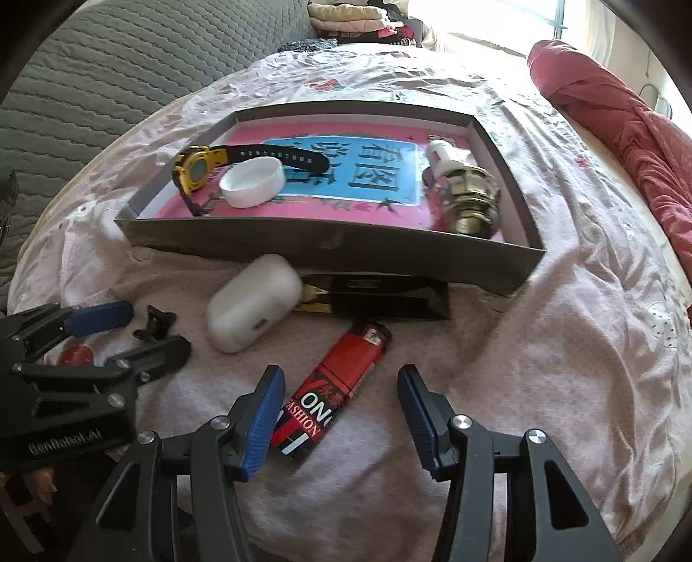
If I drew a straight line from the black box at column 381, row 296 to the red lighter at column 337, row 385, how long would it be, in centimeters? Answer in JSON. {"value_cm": 4.7}
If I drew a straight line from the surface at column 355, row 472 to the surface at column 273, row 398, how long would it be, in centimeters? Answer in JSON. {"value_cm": 4.6}
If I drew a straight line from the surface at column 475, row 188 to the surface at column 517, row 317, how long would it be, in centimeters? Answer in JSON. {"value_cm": 7.3}
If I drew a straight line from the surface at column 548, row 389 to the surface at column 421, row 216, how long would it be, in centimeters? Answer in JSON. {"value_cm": 13.0}
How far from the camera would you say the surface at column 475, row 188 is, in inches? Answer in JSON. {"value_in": 4.8}
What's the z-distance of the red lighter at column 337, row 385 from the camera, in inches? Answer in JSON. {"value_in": 4.5}
